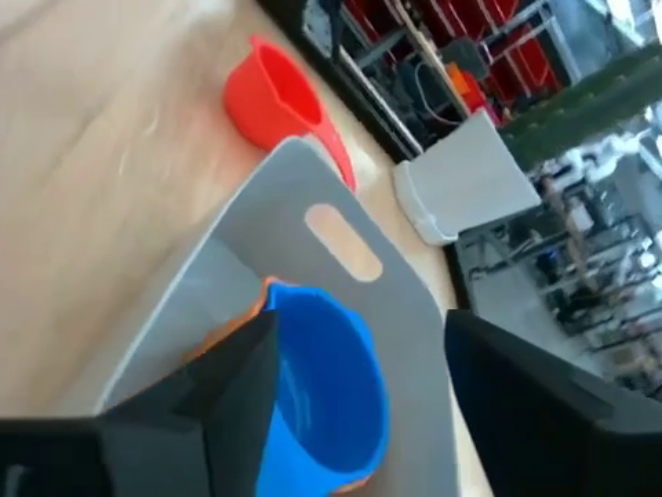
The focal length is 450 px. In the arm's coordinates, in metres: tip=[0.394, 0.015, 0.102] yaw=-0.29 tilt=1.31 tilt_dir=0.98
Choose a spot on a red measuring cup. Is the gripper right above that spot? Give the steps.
Red measuring cup: pixel (275, 108)
Where the gripper would land: (126, 451)
Offset right in the picture ≈ 0.011 m
Offset up in the picture ≈ 0.227 m
Picture right, in the arm's axes = (cos(yaw), sin(yaw)) = (cos(-0.29), sin(-0.29)) = (0.958, -0.286)
Picture up, in the arm's axes = (-sin(yaw), cos(yaw)) = (0.286, 0.958)
Move = offset right × picture right + offset up × picture up = 0.011 × (0.958, -0.286) + 0.227 × (0.286, 0.958) = (0.075, 0.214) m
Goal = tip + move = (0.394, 0.015) + (0.075, 0.214) = (0.469, 0.229) m
Length of the move = √(0.075² + 0.214²) = 0.227 m
Lined up (within 0.02 m)? 0.227 ≥ 0.02, so no
